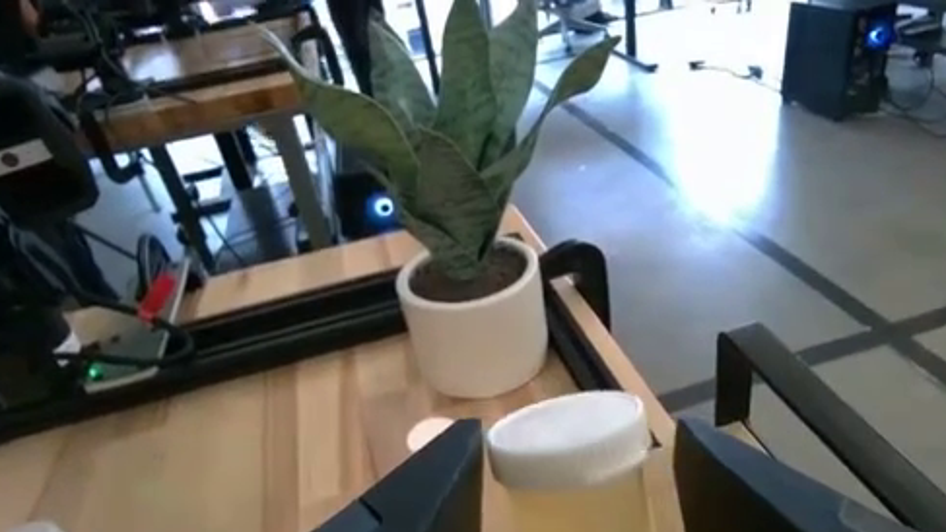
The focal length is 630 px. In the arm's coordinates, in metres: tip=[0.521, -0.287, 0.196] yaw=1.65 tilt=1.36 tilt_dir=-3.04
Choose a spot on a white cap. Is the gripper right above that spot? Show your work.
White cap: at (568, 441)
Spot straight below the gripper: (588, 453)
Gap right in the picture ≈ -0.003 m
Gap up in the picture ≈ -0.004 m
Picture right, in the arm's axes = (cos(yaw), sin(yaw)) = (cos(1.65), sin(1.65)) = (-0.079, 0.997)
Picture up, in the arm's axes = (-sin(yaw), cos(yaw)) = (-0.997, -0.079)
Move = gap right · picture right + gap up · picture up = -0.003 · (-0.079, 0.997) + (-0.004) · (-0.997, -0.079) = (0.004, -0.003) m
Target = tip + move = (0.521, -0.287) + (0.004, -0.003) = (0.525, -0.290) m
Distance to move = √(0.004² + (-0.003)²) = 0.005 m
Lined up (within 0.02 m)? 0.005 < 0.02, so yes
